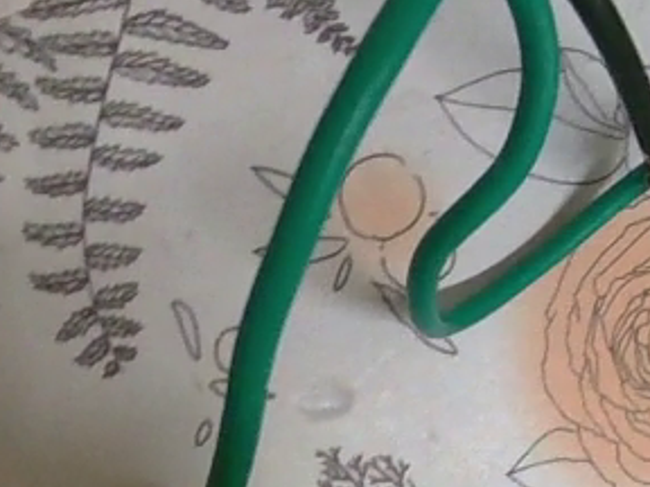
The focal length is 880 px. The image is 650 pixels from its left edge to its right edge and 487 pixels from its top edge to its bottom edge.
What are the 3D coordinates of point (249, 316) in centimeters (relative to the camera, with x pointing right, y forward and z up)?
(-0.7, 7.6, -0.6)

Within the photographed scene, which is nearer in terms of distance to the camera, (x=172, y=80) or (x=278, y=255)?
(x=278, y=255)

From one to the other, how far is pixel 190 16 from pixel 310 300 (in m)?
0.04

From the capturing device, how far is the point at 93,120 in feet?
0.31

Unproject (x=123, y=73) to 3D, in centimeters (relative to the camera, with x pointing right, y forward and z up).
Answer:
(-2.2, 9.4, 1.9)

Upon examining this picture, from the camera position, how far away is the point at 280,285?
7.5 cm

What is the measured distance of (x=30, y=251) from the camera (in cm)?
9.1

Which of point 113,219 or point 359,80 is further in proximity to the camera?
point 113,219

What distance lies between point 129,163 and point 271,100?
0.058ft

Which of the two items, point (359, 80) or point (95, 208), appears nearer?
point (359, 80)

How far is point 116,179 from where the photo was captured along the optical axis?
0.308 feet

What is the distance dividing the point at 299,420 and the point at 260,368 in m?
0.03

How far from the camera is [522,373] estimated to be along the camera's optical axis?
111 millimetres

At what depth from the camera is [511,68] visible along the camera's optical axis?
11.1cm

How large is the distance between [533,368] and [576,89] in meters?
0.04

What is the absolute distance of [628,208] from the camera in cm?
11.6

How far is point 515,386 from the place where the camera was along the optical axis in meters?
0.11

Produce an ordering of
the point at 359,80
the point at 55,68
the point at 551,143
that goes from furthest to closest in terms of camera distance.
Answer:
the point at 551,143 → the point at 55,68 → the point at 359,80

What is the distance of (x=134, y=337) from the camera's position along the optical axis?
0.09m

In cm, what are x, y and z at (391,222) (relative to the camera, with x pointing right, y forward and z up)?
(0.7, 10.5, 0.2)

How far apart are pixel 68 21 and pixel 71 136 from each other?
0.041 feet

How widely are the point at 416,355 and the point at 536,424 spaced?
0.02m

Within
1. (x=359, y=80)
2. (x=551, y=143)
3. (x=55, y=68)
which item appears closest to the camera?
(x=359, y=80)
